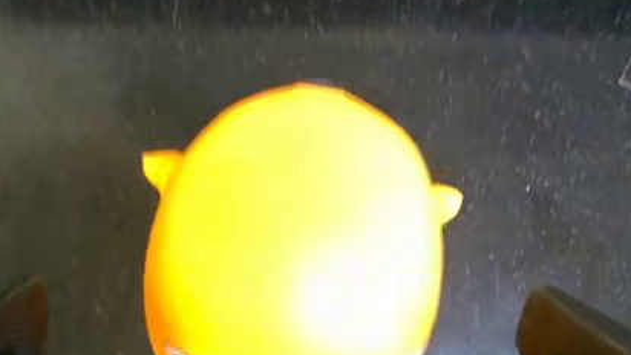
What's the camera's distance to the orange toy at x=293, y=263? Roughly is fine. Use a full sentence.
Seen from the camera, the orange toy at x=293, y=263 lies at a depth of 0.08 metres.

Estimate depth: pixel x=49, y=132. Roughly is fine. Tell me briefly.
The picture puts pixel x=49, y=132 at a depth of 0.22 metres.

Estimate the camera's range to pixel x=489, y=323. Roughly is fine. Tell me briefly.
Pixel x=489, y=323 lies at roughly 0.21 metres from the camera.

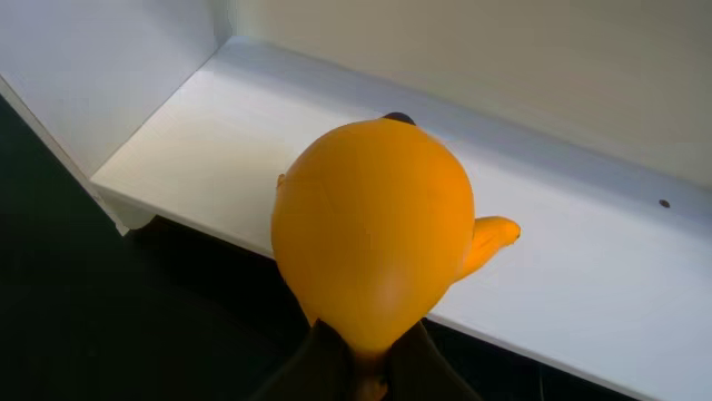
What's the camera's distance to the shelf at x=190, y=145? Roughly is fine. Use a full sentence.
Seen from the camera, the shelf at x=190, y=145 lies at a depth of 0.27 metres.

Estimate depth: pixel x=656, y=265. Roughly is fine. Tell me briefly.
The picture puts pixel x=656, y=265 at a depth of 0.25 metres.

Estimate the camera's range to the orange plush toy at x=373, y=233. Roughly is fine. Use a full sentence.
The orange plush toy at x=373, y=233 lies at roughly 0.08 metres from the camera.

